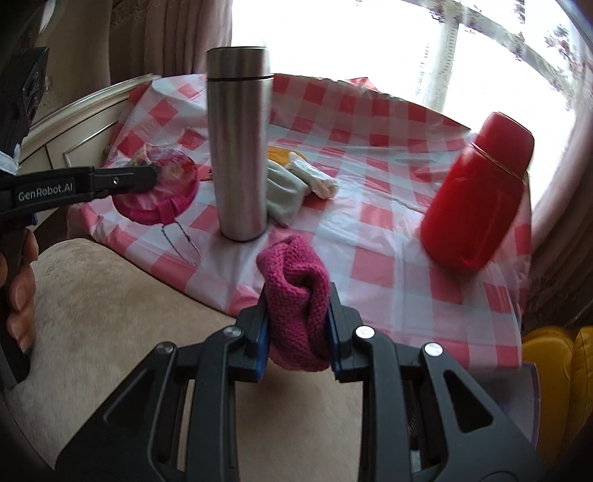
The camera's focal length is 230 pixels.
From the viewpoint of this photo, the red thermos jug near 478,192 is 205 mm away.
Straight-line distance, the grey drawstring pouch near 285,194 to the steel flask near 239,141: 125 mm.
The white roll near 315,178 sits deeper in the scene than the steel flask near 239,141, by 135 mm.
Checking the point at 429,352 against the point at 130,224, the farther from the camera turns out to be the point at 130,224.
